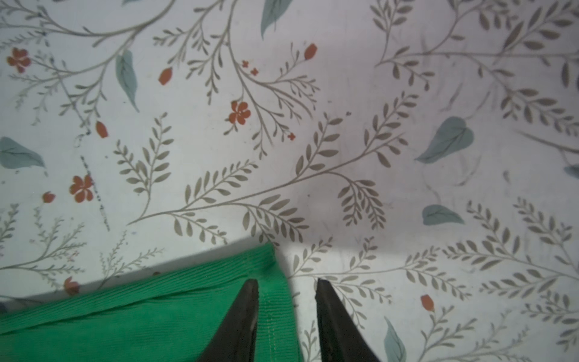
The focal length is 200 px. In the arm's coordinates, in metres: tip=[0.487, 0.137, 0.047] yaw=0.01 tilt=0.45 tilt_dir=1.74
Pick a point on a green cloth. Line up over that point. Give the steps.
Green cloth: pixel (153, 319)
Spot straight below the gripper: (289, 265)
Gap right in the picture ≈ -0.085 m
Gap up in the picture ≈ -0.035 m
Picture right, in the arm's axes = (cos(yaw), sin(yaw)) = (cos(0.01), sin(0.01)) = (1.000, 0.010)
Picture up, in the arm's axes = (-sin(yaw), cos(yaw)) = (-0.010, 1.000)
Move = gap right × picture right + gap up × picture up = -0.085 × (1.000, 0.010) + (-0.035) × (-0.010, 1.000) = (-0.085, -0.036) m
Target = tip + move = (0.487, 0.137) + (-0.085, -0.036) = (0.402, 0.101) m
Distance to move = √((-0.085)² + (-0.036)²) = 0.092 m
Already lined up (within 0.02 m)? 0.092 ≥ 0.02, so no
